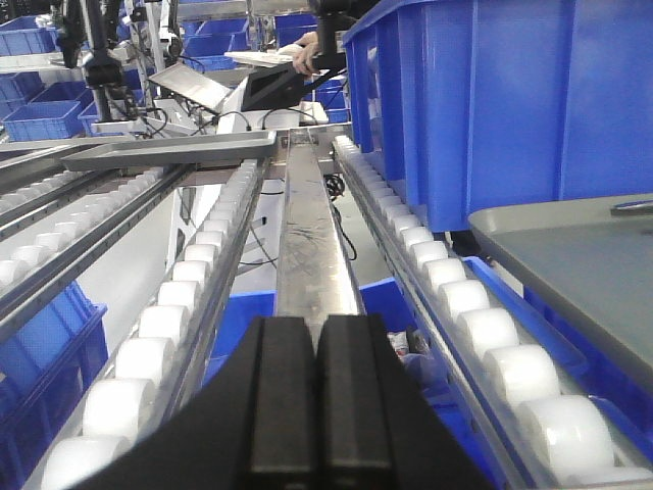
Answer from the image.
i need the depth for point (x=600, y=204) It's about 0.356 m away.
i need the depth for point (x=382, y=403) It's about 0.082 m away.
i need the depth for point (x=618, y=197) It's about 0.358 m away.
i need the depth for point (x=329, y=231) It's about 0.322 m away.
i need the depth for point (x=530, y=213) It's about 0.354 m away.
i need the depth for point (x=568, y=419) It's about 0.170 m away.
